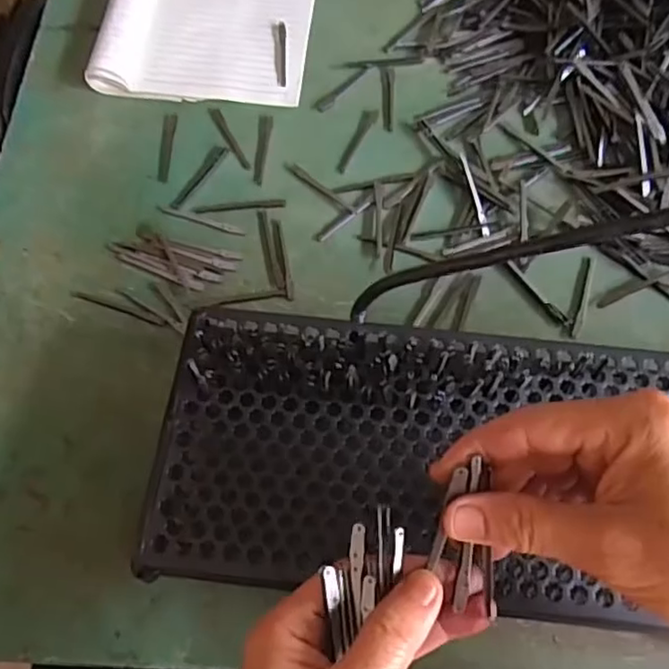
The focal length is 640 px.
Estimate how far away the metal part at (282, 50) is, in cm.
54.5
